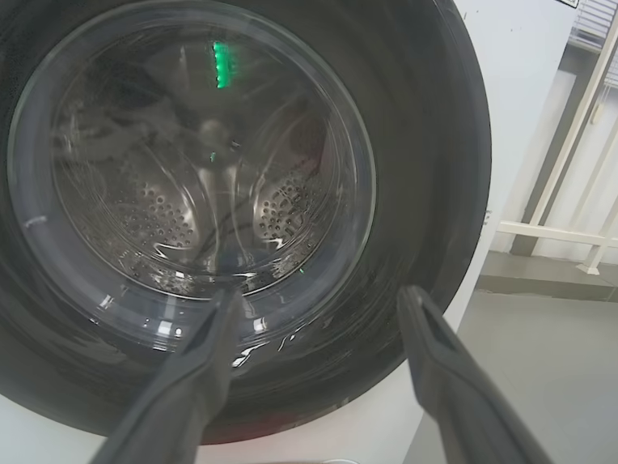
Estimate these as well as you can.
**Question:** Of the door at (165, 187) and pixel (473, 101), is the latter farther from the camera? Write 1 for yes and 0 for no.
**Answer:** 0

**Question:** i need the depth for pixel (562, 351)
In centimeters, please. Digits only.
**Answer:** 115.5

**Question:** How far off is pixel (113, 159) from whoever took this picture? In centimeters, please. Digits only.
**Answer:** 36.2

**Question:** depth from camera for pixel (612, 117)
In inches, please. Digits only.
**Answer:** 59.6

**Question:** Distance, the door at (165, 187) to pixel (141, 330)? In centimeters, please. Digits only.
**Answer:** 14.5

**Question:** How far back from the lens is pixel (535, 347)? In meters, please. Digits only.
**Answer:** 1.147

